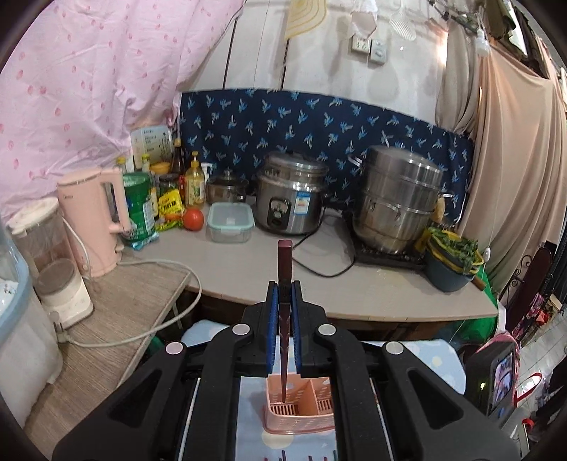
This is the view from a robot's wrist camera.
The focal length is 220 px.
- the basket located at (301, 408) distance to camera: 26.2 cm.
- camera range to the spot at (310, 278): 58.6 cm.
- nearer item, the spot at (245, 197) vs the spot at (434, 226): The spot at (434, 226).
